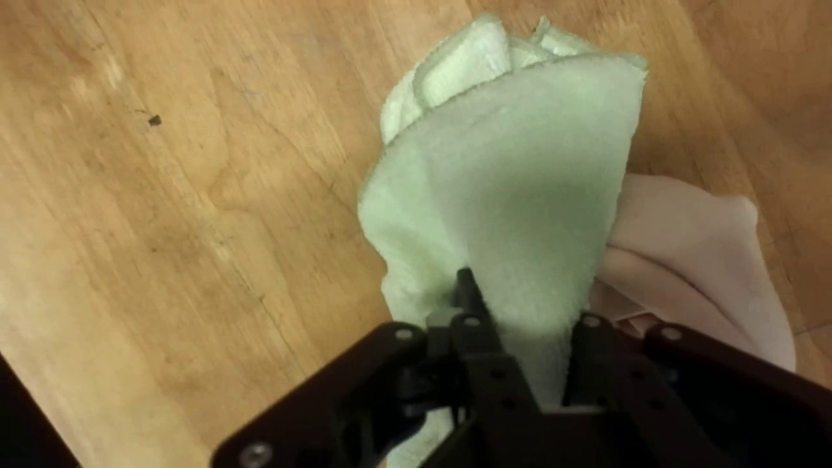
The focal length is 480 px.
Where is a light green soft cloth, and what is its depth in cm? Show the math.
Pixel: (489, 194)
Edge pixels: (377, 164), (608, 231)
Apparent size = √((608 − 377)² + (231 − 164)²) = 241 px
Real size ≈ 7.9 cm
Depth = focal length × real size ÷ apparent size = 480 × 7.9 ÷ 241 = 15.7 cm
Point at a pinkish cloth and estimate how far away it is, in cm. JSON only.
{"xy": [683, 275], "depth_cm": 15.8}
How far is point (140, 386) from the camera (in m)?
0.262
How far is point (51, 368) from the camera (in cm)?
26.5
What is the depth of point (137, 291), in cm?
24.9
